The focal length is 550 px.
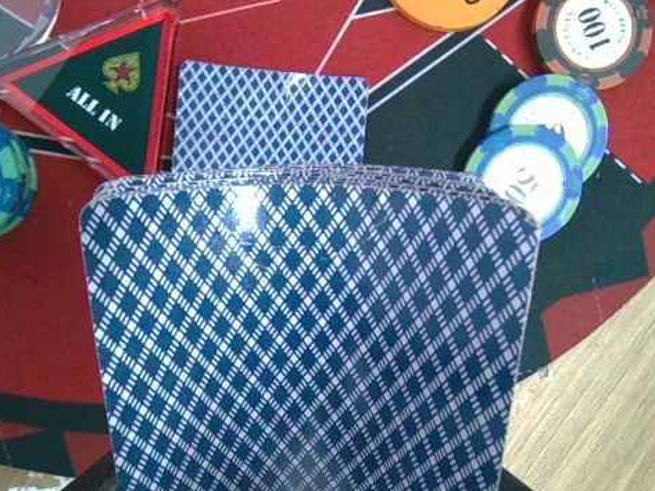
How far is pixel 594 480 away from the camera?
0.197 metres

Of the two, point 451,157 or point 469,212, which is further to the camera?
point 451,157

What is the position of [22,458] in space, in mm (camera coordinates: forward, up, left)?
(171, -71, 102)

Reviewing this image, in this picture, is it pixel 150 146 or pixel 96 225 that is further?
pixel 150 146

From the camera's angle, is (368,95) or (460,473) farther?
(368,95)

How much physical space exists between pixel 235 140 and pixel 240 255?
121 millimetres

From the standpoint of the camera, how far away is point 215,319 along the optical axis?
6.5 cm

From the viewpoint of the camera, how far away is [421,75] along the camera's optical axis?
18.9cm

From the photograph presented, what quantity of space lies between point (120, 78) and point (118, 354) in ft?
0.435

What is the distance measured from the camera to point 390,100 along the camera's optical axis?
18.8cm

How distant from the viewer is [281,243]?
0.209 ft

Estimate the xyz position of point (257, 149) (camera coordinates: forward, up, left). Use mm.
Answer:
(178, 31, 23)

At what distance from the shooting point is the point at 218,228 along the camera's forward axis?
6.3cm

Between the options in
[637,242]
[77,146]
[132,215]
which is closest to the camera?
[132,215]

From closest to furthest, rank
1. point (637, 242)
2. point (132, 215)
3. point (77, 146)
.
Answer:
1. point (132, 215)
2. point (77, 146)
3. point (637, 242)

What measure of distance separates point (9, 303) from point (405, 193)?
160 mm

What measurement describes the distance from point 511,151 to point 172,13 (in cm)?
11.9

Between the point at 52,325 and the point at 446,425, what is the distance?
149mm

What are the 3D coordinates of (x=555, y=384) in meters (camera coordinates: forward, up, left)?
(0.196, -0.050, -0.081)

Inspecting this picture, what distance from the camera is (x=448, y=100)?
19.0 centimetres

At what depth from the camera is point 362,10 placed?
18.8 centimetres

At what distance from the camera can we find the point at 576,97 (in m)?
0.186

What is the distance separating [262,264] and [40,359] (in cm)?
14.4
